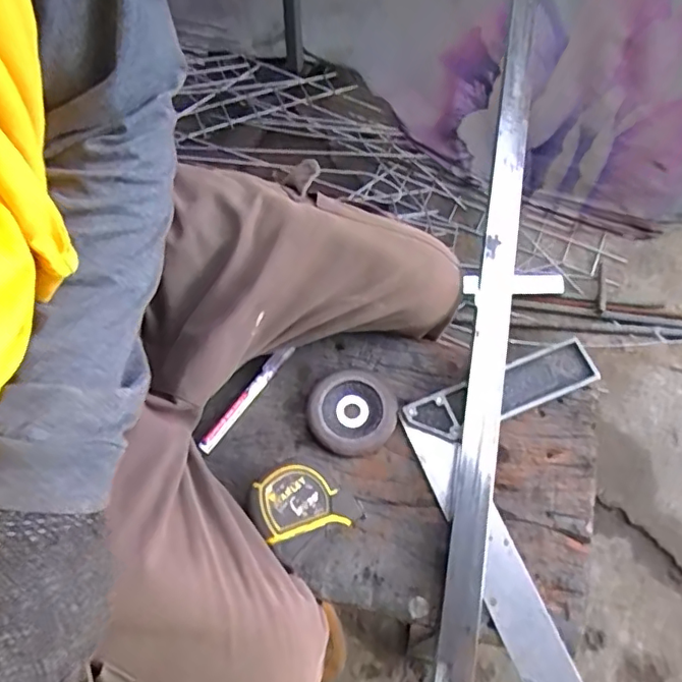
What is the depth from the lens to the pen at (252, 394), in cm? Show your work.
Edges: (287, 347), (201, 452)
Actual size across the view ≈ 12.6 cm
Size in the image = sqrt((287 - 201)^2 + (452 - 347)^2) = 136 px
Focal length ≈ 580 px
Distance from the camera = focal length * actual size / size in the image = 580 * 12.6 / 136 = 53.7 cm
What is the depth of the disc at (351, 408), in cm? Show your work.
Edges: (305, 413), (397, 413)
Actual size across the view ≈ 8.4 cm
Size in the image = 397 - 305 = 92 px
Distance from the camera = focal length * actual size / size in the image = 580 * 8.4 / 92 = 53.0 cm
